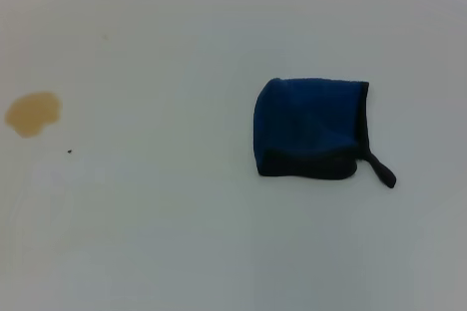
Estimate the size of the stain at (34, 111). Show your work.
True size ≈ 5.5 cm
Edges: (13, 127), (56, 96)
Size in the image = √((56 - 13)² + (127 - 96)²) = 53 px
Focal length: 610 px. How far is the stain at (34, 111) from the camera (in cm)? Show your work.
Depth = focal length × true size / size in the image = 610 × 5.5 / 53 = 63.3 cm
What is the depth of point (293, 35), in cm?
68.6
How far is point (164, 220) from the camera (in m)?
0.558
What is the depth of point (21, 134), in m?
0.610
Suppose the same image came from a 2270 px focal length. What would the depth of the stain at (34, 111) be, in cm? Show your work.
Depth = focal length × true size / size in the image = 2270 × 5.5 / 53 = 235.6 cm
